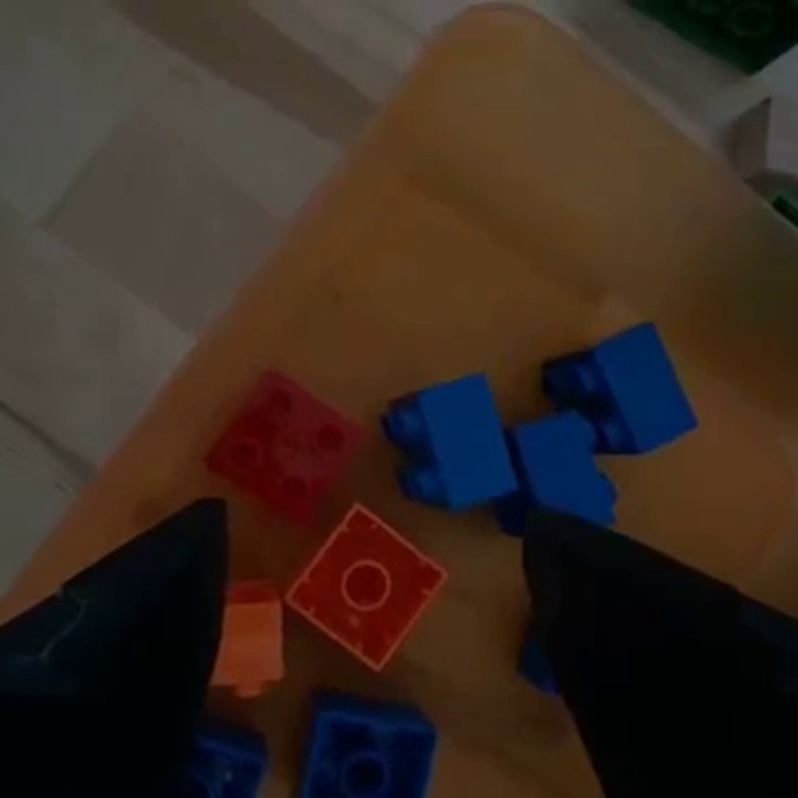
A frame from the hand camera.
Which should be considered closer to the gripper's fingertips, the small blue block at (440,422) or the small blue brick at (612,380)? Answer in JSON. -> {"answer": "small blue block"}
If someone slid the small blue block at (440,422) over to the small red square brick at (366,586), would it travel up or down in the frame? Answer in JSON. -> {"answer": "down"}
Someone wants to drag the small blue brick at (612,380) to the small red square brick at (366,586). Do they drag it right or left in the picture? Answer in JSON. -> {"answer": "left"}
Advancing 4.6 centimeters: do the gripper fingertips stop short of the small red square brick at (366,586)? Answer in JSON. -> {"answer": true}
